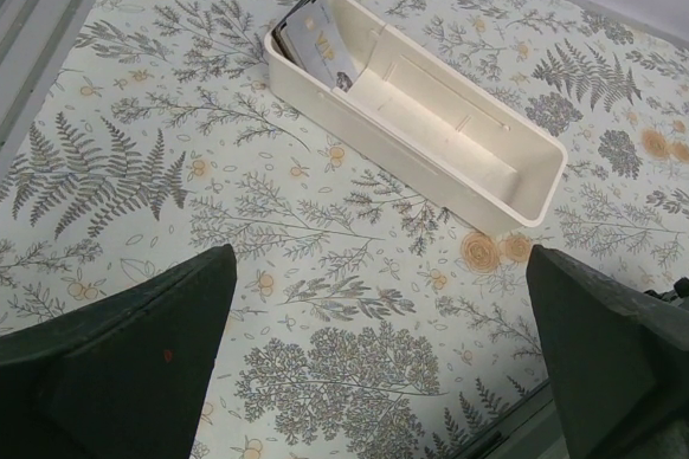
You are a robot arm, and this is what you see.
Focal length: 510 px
How far to go forward till I'm level with the white tray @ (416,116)? Answer in cm. Number only. Answer: 29.3
Should you shift left or right to be lined up with the white tray? Answer: right
